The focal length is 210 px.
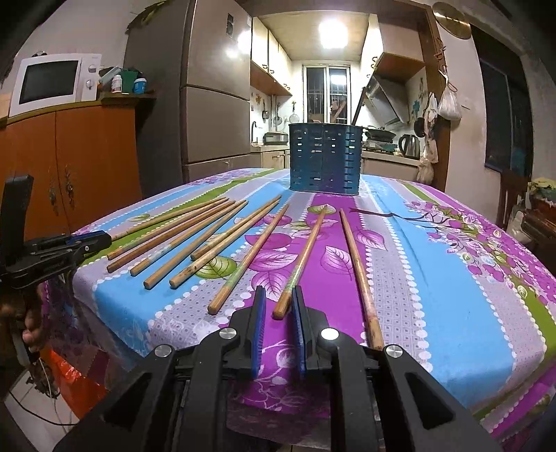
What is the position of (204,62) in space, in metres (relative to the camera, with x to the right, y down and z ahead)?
(-0.326, -0.781, 0.676)

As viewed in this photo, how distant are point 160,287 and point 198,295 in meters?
0.034

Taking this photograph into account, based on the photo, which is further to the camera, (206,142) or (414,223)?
(206,142)

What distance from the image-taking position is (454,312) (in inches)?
4.08

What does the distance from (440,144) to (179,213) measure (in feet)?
5.054

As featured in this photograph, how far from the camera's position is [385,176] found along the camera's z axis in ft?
4.669

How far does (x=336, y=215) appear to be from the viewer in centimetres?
28.2

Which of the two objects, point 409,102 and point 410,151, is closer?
point 410,151

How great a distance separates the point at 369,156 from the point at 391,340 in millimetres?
1588

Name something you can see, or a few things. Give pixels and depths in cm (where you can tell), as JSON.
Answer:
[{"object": "orange cabinet", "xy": [69, 156]}, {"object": "grey fridge", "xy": [215, 97], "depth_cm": 82.8}, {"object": "green-banded chopstick", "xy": [302, 257], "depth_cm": 17.8}, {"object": "microwave", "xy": [51, 84]}]

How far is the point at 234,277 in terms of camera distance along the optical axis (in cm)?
15.1

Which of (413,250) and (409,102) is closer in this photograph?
(413,250)

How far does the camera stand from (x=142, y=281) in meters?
0.146

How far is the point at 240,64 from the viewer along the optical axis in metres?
0.916

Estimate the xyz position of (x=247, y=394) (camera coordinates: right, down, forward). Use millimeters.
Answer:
(-13, 73, 79)

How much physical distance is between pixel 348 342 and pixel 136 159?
41.01 inches

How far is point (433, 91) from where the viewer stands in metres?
0.922

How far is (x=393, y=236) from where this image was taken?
0.219 meters
